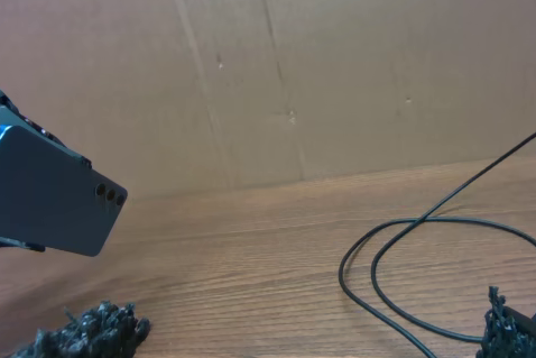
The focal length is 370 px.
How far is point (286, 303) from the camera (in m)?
0.379
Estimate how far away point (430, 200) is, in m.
0.505
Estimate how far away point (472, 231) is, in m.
0.422
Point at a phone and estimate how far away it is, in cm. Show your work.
Pixel: (37, 199)
Opposite edges: (18, 239), (63, 150)
Apparent span = √((63 − 18)² + (239 − 150)²) = 100 px
True span ≈ 7.6 cm
Depth = focal length × true span / apparent span = 370 × 7.6 / 100 = 28.1 cm
